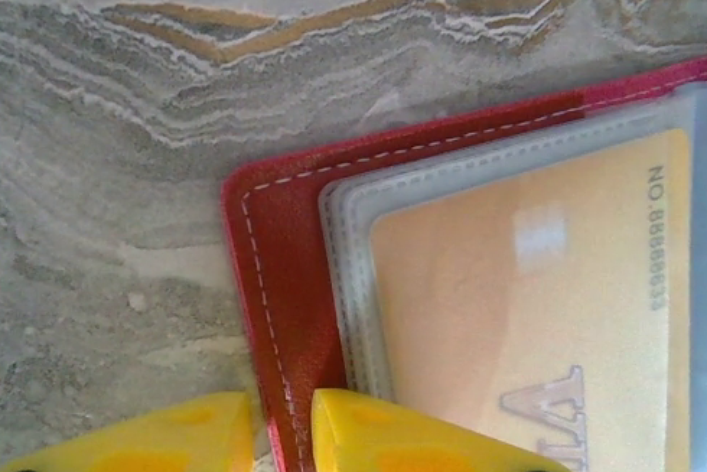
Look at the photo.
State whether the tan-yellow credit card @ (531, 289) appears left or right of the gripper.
Right
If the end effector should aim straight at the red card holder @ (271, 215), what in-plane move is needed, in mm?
Left 2 mm; up 35 mm
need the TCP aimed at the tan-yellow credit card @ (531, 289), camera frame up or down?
Up
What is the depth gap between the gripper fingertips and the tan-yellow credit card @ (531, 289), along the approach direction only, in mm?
6 mm
